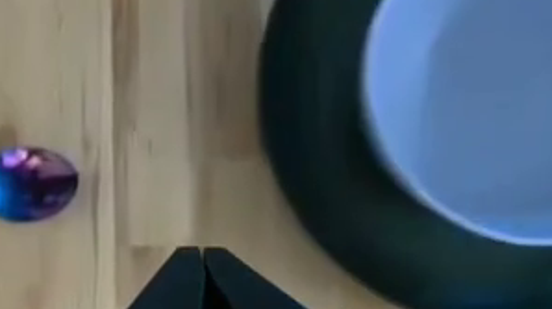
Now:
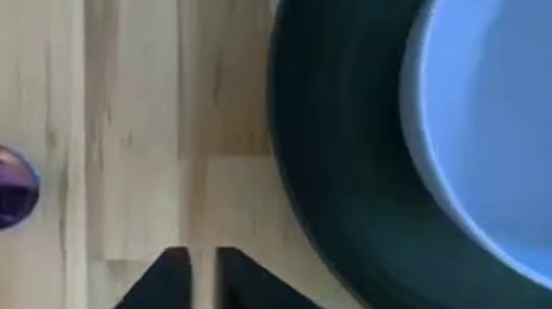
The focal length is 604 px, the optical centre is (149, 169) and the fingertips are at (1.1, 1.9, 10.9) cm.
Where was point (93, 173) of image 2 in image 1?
[120, 173]
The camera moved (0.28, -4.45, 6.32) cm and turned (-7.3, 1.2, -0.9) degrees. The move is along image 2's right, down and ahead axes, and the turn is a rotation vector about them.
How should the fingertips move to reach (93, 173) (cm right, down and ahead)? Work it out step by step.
Match in image 1: (120, 173)
Lens distortion: small
Corrected for the turn = (120, 173) rotated by (7.3, -1.2, 0.9) degrees = (108, 95)
Disparity in y = 95 - 173 = -78 px
Pixels from centre = 95 - 169 = -74 px
Depth = (focal length * move down - pixels from centre * move ahead) / disparity = (604 * (-4.45) - (-74) * 6.32) / (-78) = (-2687.8 - (-467.68)) / (-78) = -2220.12 / (-78) = 28.5 cm
Right of the camera = (x - centre x) * depth / focal length = (93 - 149) * 28.5 / 604 = -2.6 cm
Down from the camera = (y - centre y) * depth / focal length = (173 - 169) * 28.5 / 604 = 0.2 cm
Offset = (right, down, depth) - fingertips = (-2.6, 0.2, 28.5) - (1.1, 1.9, 10.9) = (-3.7, -1.7, 17.6) cm
Between the fingers? no
